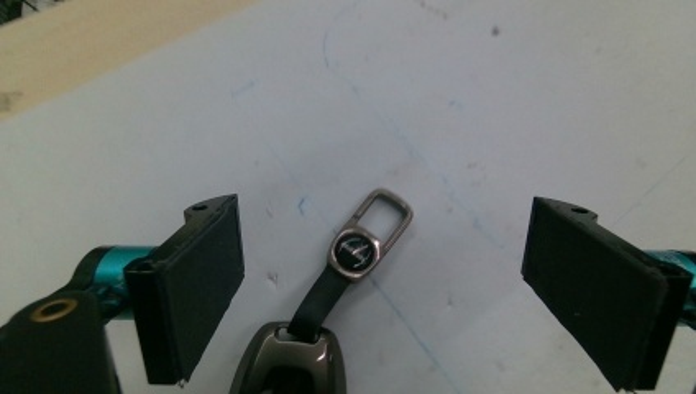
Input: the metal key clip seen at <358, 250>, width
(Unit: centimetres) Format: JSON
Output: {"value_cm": 2.1}
